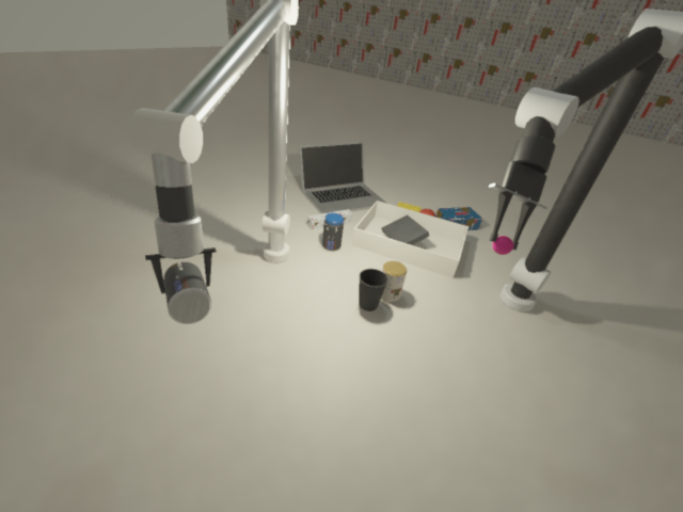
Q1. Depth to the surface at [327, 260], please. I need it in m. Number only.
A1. 1.2

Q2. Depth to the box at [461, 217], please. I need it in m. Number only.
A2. 1.5

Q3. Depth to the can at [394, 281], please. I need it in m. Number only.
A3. 1.0

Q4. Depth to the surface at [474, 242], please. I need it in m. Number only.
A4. 1.4

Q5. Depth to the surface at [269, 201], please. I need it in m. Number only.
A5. 1.1

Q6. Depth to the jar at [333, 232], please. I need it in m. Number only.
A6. 1.2

